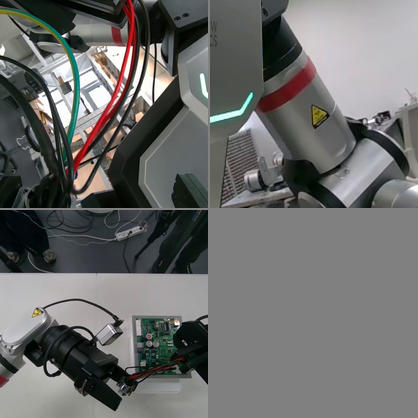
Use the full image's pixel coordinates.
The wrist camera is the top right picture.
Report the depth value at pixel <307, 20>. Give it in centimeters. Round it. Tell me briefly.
The estimated depth of pixel <307, 20> from the camera is 582 centimeters.
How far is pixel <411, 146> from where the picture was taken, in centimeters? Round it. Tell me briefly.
In camera coordinates, pixel <411, 146> has a depth of 295 centimeters.
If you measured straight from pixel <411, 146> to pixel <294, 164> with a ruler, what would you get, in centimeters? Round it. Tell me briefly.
The actual distance between pixel <411, 146> and pixel <294, 164> is close to 254 centimeters.
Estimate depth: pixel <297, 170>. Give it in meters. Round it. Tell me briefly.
Along the camera's viewing axis, pixel <297, 170> is 0.51 meters out.
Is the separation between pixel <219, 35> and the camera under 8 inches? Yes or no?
No
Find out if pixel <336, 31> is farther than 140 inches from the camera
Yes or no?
Yes
